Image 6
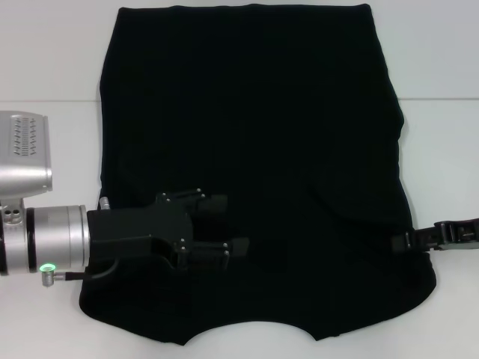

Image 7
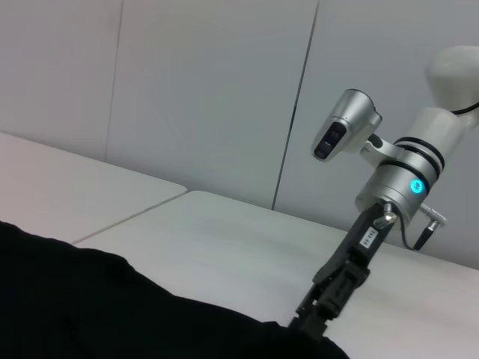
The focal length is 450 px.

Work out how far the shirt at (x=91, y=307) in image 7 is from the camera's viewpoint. 42.8 cm
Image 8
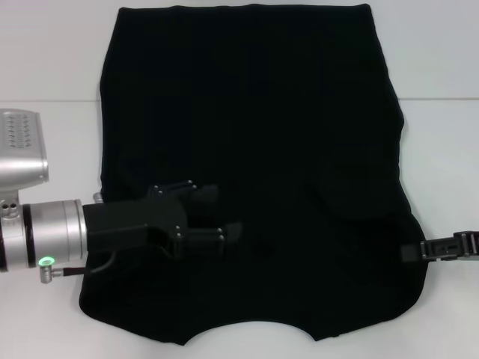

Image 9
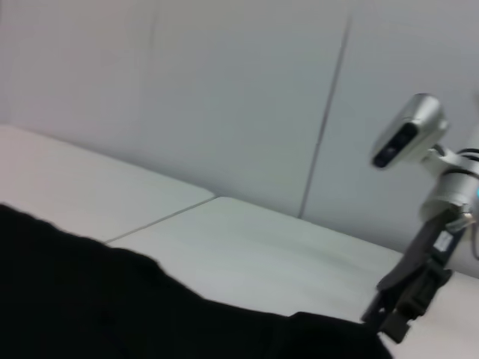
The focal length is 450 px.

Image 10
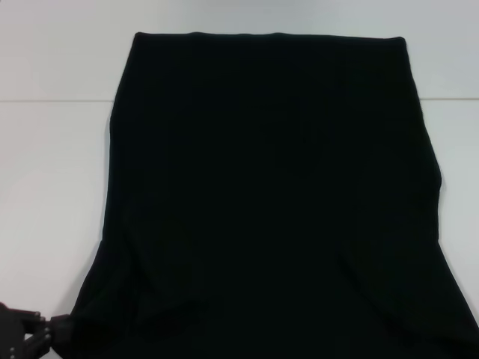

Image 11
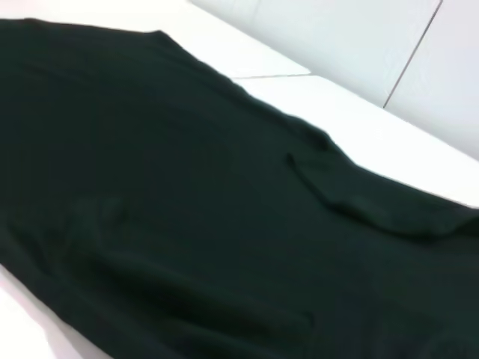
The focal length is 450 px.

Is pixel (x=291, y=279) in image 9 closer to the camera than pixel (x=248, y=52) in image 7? Yes
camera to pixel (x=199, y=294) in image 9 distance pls 51.0 cm
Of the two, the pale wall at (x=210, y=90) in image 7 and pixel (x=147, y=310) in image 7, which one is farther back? The pale wall at (x=210, y=90) in image 7
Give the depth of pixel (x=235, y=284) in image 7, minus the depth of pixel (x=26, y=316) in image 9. 15.3 cm
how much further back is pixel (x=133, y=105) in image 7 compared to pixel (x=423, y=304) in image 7 33.1 cm
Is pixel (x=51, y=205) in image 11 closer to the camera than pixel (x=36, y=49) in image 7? Yes
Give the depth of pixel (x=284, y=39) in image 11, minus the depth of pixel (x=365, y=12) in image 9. 27.7 cm
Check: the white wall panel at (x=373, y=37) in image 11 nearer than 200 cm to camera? Yes
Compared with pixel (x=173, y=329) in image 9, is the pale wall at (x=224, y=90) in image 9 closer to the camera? No
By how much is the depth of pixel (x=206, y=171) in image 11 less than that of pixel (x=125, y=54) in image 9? 48.5 cm
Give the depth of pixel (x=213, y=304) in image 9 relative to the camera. 46.2 cm
